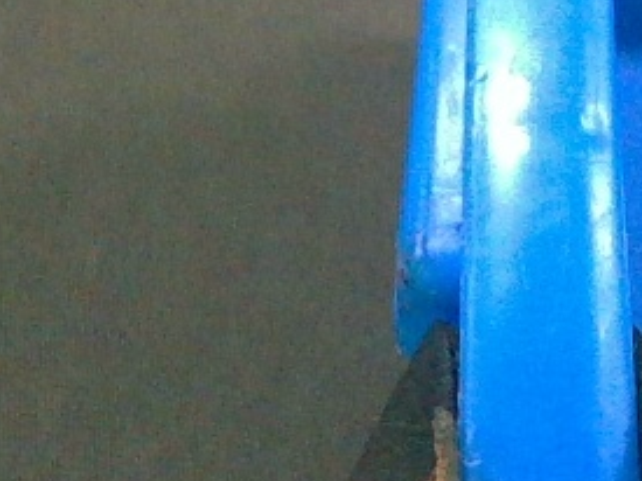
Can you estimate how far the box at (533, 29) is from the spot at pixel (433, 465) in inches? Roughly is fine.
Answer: Approx. 2 inches
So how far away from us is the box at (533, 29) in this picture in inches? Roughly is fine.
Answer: Approx. 4 inches
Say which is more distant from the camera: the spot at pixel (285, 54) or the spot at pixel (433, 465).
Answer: The spot at pixel (285, 54)
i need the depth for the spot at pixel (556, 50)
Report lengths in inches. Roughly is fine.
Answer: Approx. 4 inches
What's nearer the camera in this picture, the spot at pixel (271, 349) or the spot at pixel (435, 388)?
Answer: The spot at pixel (435, 388)
